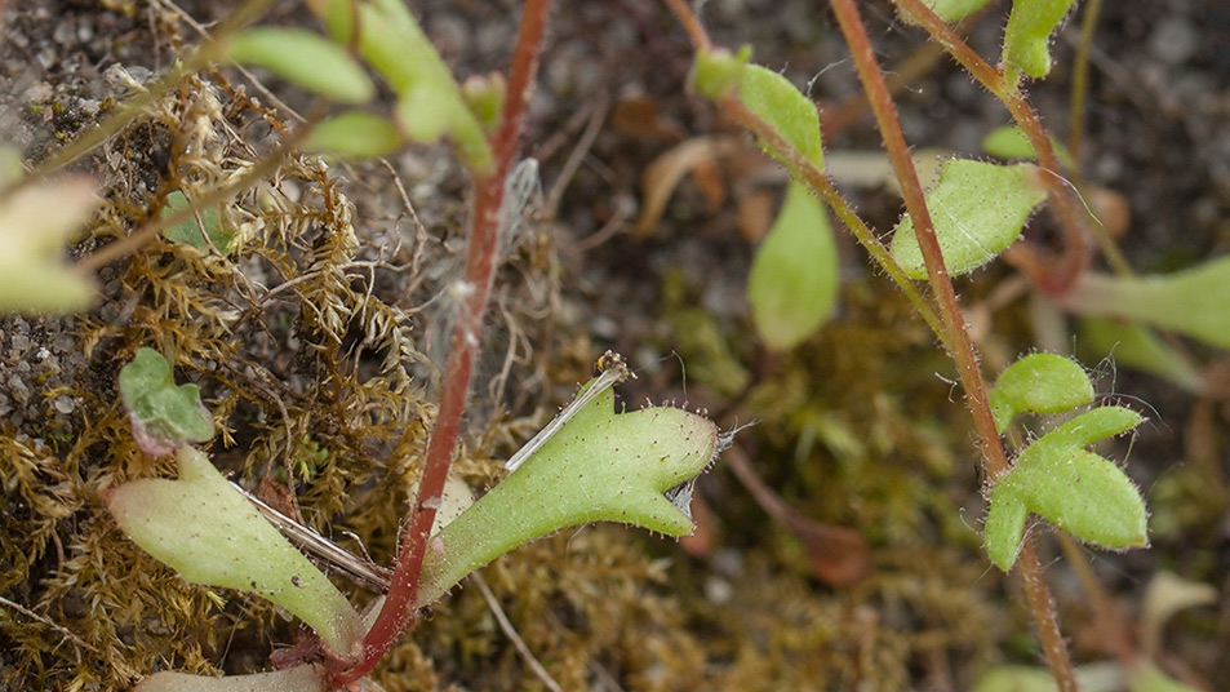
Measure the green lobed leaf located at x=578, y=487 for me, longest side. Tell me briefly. Around 1.0 cm long.
